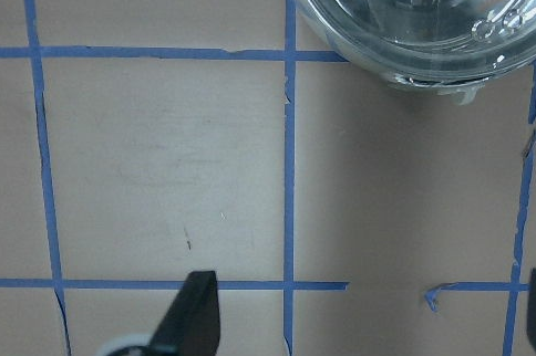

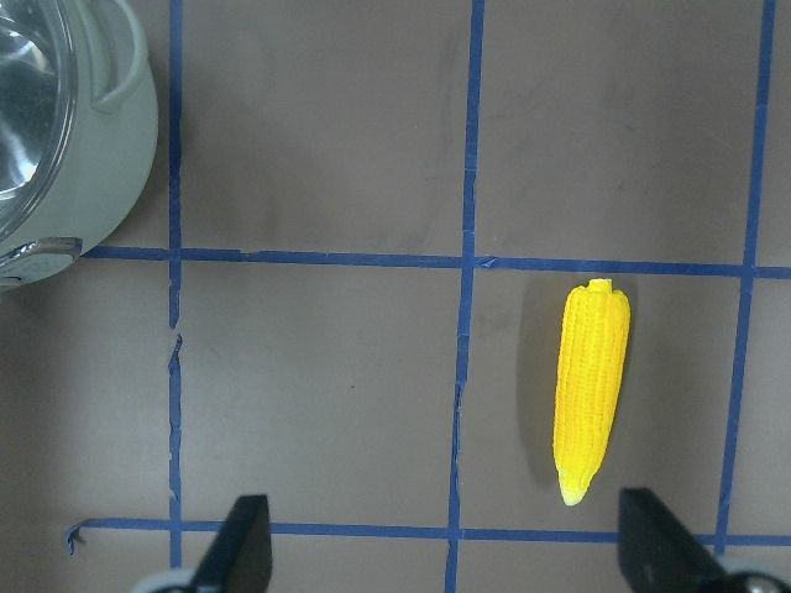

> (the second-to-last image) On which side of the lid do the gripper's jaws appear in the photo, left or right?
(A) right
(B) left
(B) left
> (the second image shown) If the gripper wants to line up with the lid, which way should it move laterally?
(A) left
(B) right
(A) left
